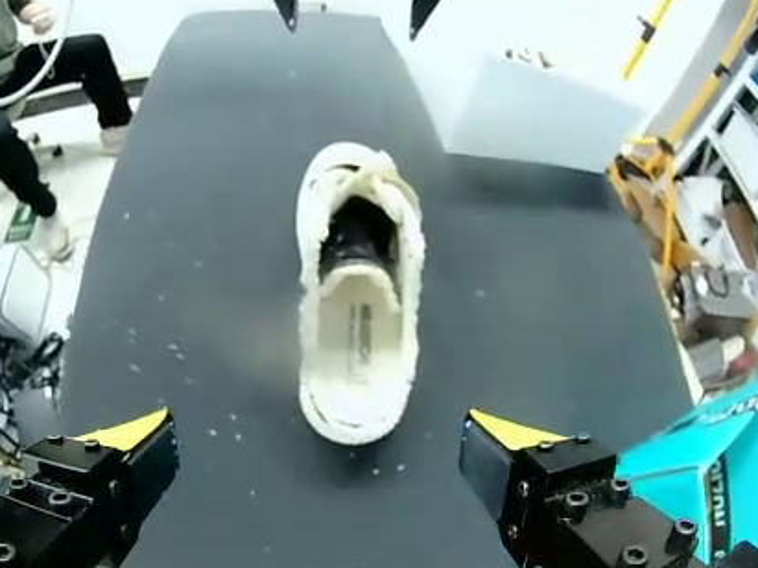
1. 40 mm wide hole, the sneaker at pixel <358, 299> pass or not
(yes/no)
No
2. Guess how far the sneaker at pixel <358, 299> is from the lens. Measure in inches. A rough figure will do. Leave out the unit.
12
